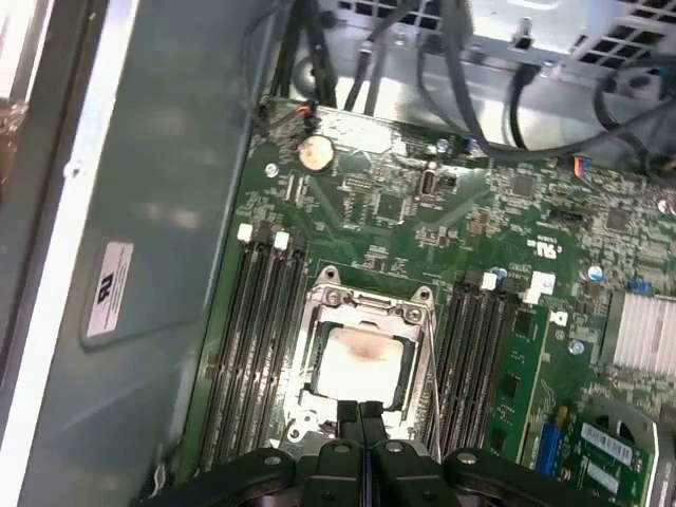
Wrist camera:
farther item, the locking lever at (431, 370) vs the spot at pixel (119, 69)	the locking lever at (431, 370)
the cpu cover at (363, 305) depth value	23.7cm
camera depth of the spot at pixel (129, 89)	11.6cm
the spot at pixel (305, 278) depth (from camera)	24.3cm
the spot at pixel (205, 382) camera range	24.0cm
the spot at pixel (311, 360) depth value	24.0cm
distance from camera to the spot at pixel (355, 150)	24.6cm
